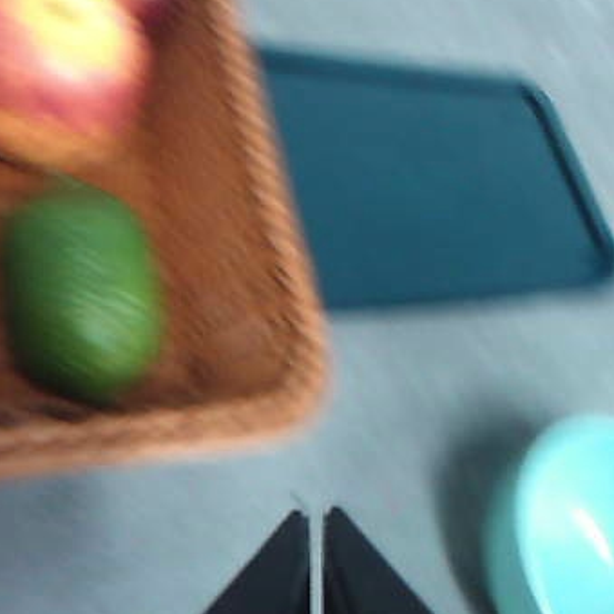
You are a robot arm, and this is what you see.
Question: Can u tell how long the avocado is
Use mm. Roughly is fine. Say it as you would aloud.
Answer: Eighty-three millimetres.

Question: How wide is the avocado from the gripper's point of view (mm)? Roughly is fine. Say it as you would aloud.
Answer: Fifty-four millimetres.

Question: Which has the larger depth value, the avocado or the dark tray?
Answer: The dark tray.

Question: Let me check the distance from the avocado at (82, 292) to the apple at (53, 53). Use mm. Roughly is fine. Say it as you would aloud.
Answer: Ninety-one millimetres.

